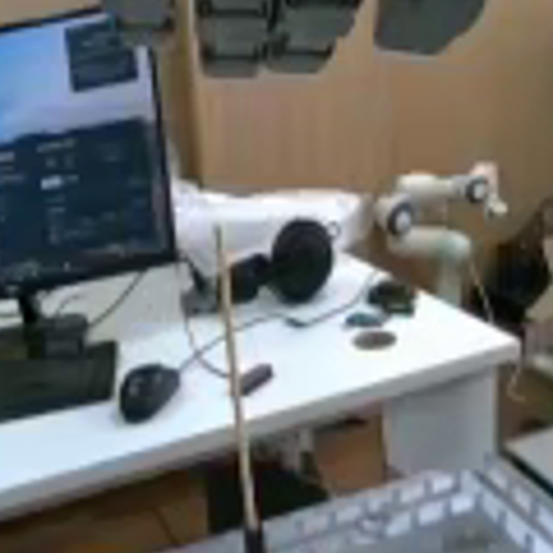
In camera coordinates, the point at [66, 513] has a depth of 6.4 ft.
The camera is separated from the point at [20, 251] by 3.2 ft.
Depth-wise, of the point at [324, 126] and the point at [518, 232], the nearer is the point at [324, 126].
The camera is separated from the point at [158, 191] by 3.3 ft.
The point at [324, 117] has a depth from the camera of 8.7 ft.
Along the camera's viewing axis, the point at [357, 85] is 8.8 ft out.
